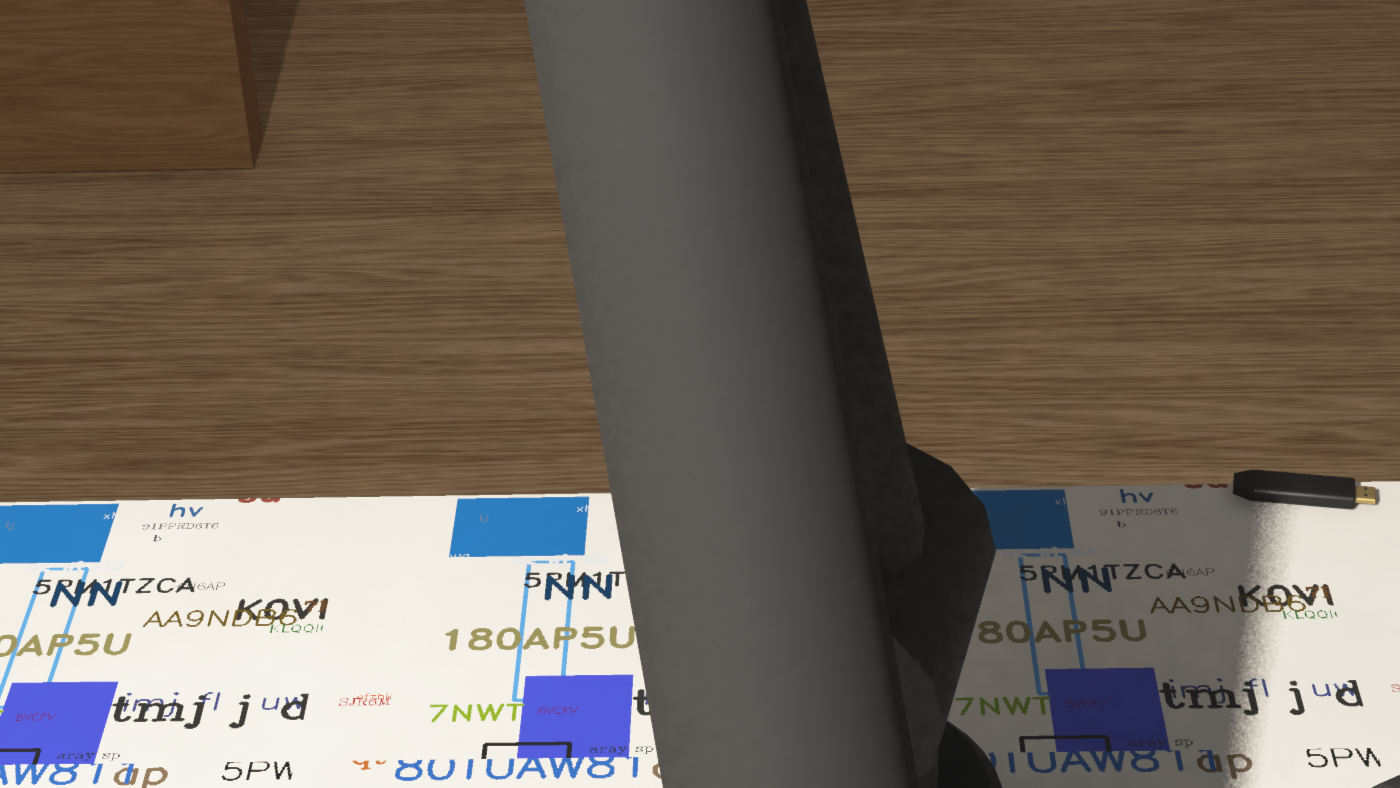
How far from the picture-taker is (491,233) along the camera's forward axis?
2.847 m

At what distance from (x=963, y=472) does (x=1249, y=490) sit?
61.66 inches

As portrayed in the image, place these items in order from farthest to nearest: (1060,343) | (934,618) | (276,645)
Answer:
1. (1060,343)
2. (276,645)
3. (934,618)

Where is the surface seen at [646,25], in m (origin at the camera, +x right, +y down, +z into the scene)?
(-0.011, -0.074, 0.522)

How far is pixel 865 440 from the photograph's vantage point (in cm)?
64.9

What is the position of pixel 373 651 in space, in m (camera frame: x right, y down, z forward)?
(-0.106, 0.083, 0.847)

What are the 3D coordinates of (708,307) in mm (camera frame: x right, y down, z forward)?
(2, -17, 520)

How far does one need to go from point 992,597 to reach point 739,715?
0.352 metres

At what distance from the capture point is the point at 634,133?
1.716 feet

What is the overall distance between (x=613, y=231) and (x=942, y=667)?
190mm

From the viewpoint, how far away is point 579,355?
264.4 centimetres

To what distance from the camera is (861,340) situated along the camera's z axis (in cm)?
64.1

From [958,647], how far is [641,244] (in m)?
0.201

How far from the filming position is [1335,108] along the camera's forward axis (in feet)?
9.918

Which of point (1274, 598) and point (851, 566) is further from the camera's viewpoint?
point (1274, 598)

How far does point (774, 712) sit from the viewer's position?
1.701 feet

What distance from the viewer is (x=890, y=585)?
666mm

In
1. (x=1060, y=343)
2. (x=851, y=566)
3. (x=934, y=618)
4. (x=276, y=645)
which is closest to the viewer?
(x=851, y=566)

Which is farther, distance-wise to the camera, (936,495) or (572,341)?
(572,341)

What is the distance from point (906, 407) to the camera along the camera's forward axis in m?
2.551

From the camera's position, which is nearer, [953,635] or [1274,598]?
[953,635]

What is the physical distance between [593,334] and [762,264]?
3.9cm

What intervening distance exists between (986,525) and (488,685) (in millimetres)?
195
